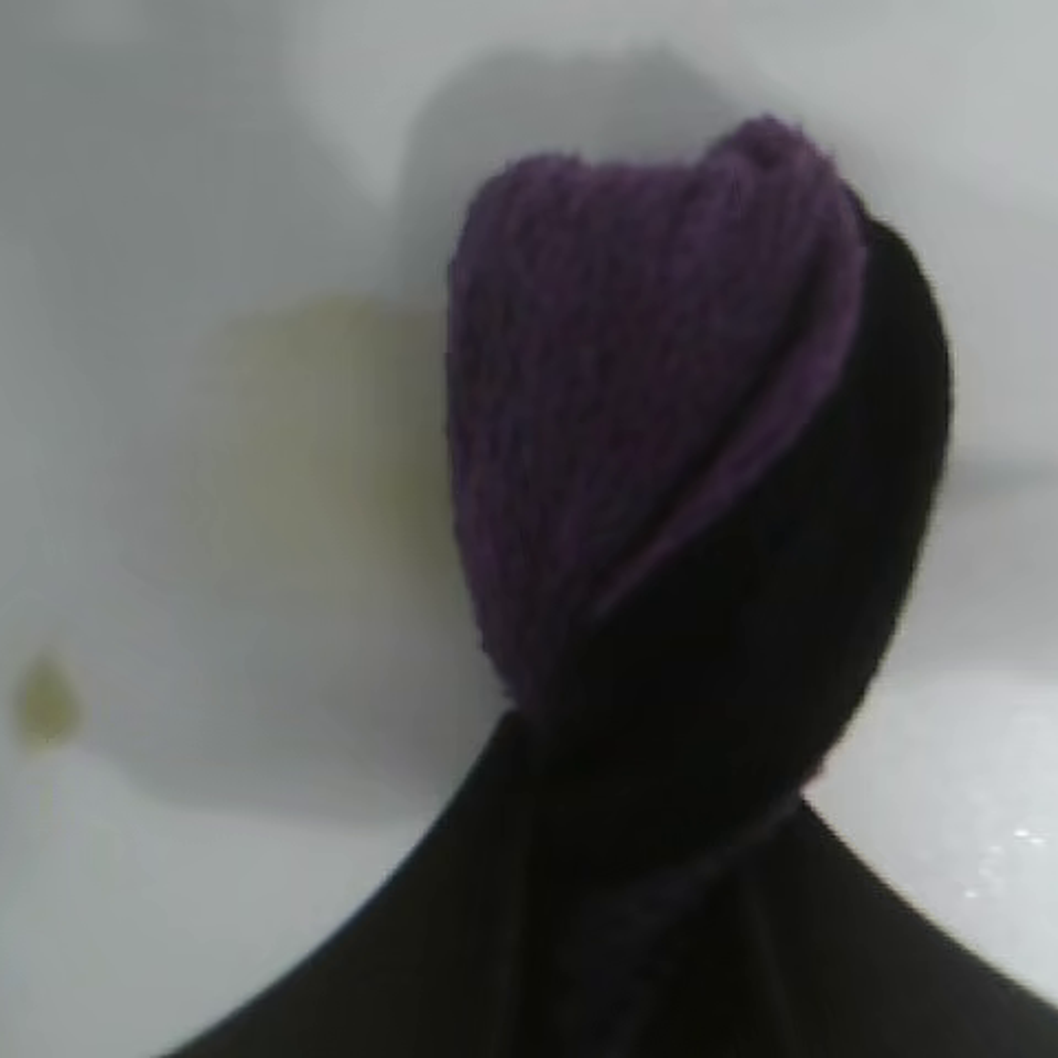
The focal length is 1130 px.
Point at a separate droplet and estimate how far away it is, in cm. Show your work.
Location: (47, 697)
Edge pixels: (26, 667), (60, 746)
Size in the image = sqrt((60 - 26)^2 + (746 - 667)^2) = 86 px
Physical size ≈ 1.1 cm
Depth = focal length * physical size / size in the image = 1130 * 1.1 / 86 = 14.5 cm
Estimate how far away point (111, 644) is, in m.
0.138
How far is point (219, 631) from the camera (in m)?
0.137
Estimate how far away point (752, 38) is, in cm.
12.1
